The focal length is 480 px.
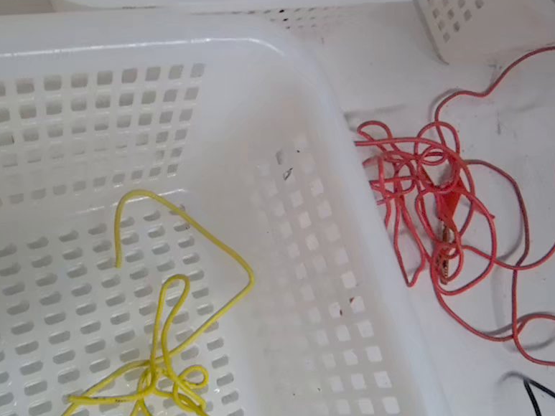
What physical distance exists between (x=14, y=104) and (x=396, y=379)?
0.187 m

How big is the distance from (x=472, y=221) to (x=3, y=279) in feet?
1.082

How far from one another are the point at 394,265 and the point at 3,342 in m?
0.187

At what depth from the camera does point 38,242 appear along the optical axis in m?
0.240

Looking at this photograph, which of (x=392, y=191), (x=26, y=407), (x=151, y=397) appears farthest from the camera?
(x=392, y=191)

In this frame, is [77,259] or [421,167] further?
[421,167]

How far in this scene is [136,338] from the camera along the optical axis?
0.248m

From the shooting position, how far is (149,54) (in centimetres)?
19.2

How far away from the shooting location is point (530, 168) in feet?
1.431

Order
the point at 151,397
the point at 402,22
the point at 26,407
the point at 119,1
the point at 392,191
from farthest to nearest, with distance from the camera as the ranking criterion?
1. the point at 402,22
2. the point at 392,191
3. the point at 151,397
4. the point at 26,407
5. the point at 119,1

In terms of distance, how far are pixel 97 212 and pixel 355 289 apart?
0.143 metres

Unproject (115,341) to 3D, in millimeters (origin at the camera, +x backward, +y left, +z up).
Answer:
(-244, 86, -66)

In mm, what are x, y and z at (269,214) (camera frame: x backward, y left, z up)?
(-246, 5, -4)

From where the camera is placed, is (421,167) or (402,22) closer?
(421,167)

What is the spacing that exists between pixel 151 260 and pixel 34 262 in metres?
0.062

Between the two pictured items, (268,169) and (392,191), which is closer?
(268,169)

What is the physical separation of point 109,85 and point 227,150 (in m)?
0.076

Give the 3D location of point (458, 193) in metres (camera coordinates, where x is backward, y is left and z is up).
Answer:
(-0.376, -0.132, 0.009)

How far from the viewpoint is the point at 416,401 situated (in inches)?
7.83

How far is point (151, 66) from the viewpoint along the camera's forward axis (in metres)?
0.197

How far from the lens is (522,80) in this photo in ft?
1.527

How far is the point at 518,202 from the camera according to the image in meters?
0.418

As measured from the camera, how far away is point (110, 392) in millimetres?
236
